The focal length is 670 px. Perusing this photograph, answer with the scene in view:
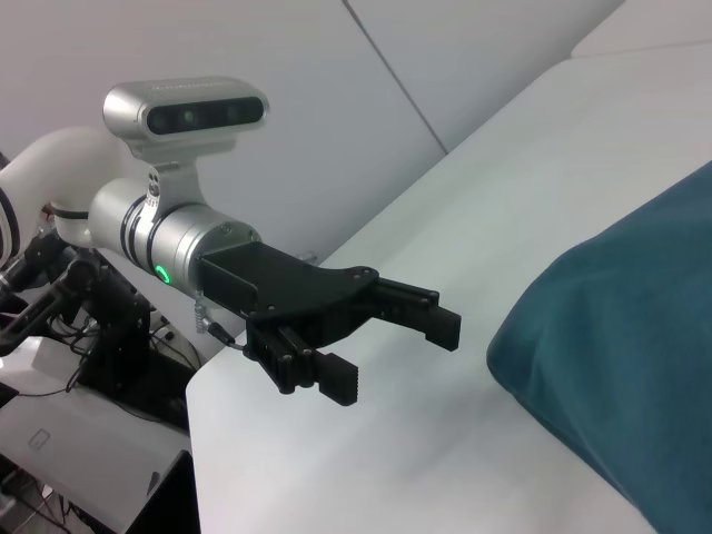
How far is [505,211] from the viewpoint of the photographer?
600 mm

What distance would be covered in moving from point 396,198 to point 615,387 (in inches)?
19.96

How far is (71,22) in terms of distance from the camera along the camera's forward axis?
71.7 cm

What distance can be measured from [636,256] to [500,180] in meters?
0.257

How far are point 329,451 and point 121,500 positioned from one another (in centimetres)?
171.2

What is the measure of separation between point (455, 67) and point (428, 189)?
175 mm

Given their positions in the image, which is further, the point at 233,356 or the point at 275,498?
the point at 233,356

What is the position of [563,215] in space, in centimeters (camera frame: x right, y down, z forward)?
(15.7, -4.3, 52.7)

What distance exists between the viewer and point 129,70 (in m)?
0.748

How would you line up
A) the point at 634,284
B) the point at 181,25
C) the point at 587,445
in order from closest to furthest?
1. the point at 587,445
2. the point at 634,284
3. the point at 181,25

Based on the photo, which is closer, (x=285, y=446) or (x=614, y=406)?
(x=614, y=406)

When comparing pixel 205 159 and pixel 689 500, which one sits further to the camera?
pixel 205 159

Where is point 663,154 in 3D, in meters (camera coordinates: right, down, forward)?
(0.222, -0.086, 0.501)

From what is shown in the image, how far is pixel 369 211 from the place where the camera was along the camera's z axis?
0.869m

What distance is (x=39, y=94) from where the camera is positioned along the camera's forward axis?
732 millimetres

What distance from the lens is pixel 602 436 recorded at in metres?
0.332

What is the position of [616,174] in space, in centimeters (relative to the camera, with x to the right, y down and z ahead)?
(19.6, -7.4, 52.3)

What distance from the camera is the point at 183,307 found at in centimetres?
81.4

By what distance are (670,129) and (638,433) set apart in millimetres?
295

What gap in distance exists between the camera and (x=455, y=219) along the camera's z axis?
0.660m

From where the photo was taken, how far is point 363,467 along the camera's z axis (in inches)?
17.51

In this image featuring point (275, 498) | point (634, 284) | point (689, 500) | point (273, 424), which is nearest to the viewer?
point (689, 500)

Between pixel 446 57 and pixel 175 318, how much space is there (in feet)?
1.513
